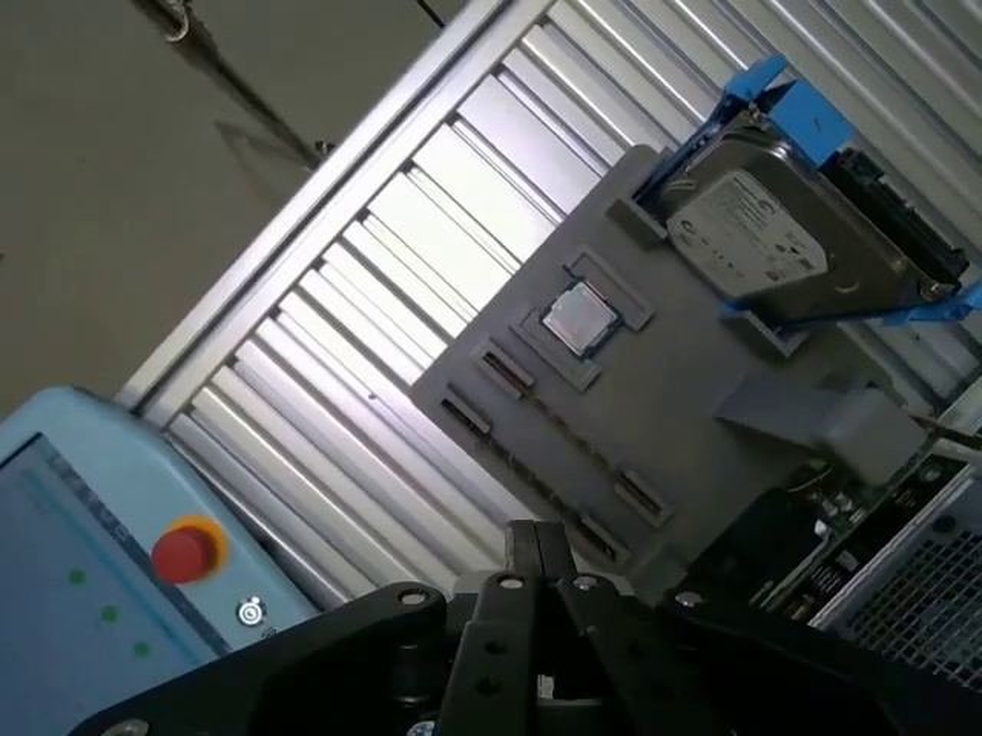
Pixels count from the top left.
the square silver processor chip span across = 3.6 centimetres.
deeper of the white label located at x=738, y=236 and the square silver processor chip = The square silver processor chip.
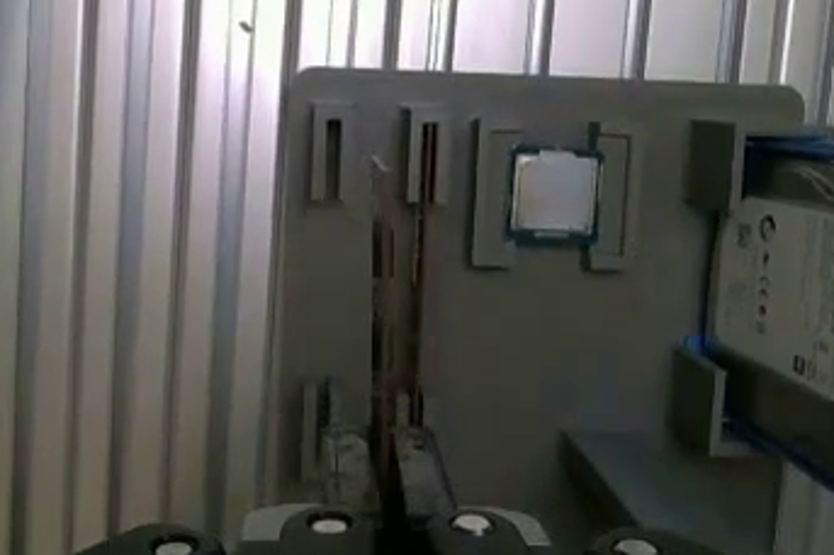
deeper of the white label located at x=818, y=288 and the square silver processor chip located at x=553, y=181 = The square silver processor chip.
